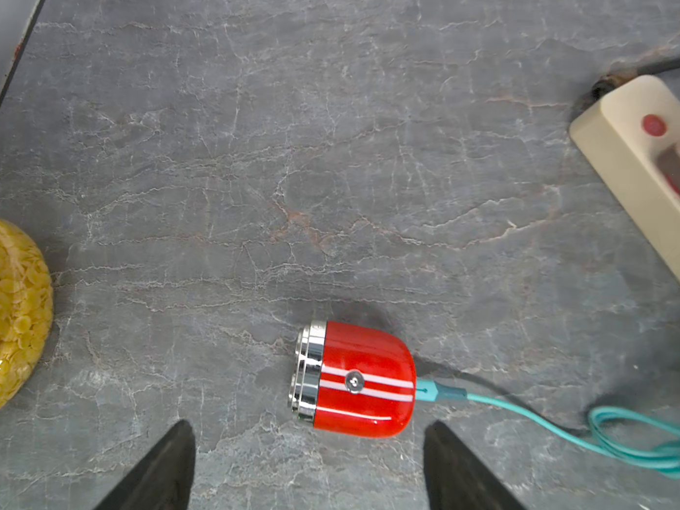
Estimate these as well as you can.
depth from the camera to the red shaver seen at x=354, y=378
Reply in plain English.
The camera sees the red shaver seen at x=354, y=378 at a depth of 18.0 centimeters.
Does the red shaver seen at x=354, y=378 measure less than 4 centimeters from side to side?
no
